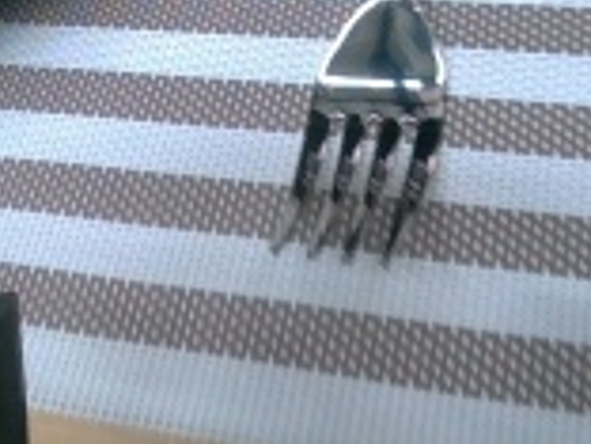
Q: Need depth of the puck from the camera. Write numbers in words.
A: not found
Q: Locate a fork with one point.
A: (373, 138)
